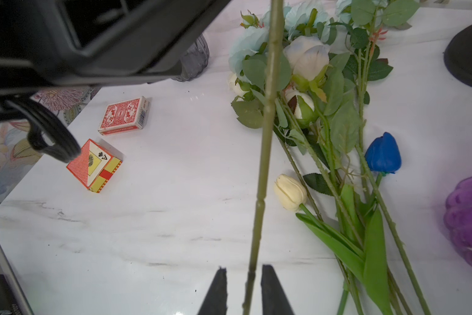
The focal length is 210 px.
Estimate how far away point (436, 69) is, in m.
0.290
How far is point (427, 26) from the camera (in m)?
0.322
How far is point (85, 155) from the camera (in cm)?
39.2
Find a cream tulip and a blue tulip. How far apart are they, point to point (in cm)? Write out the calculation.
Cream tulip: pixel (289, 193), depth: about 24.3 cm
Blue tulip: pixel (382, 152), depth: about 23.1 cm
Gap in the image plane: about 11.2 cm
Depth gap = 24.3 - 23.1 = 1.2 cm
Straight-line distance = sqrt(gap in the image plane^2 + depth gap^2) = sqrt(11.2^2 + 1.2^2) = 11.3 cm
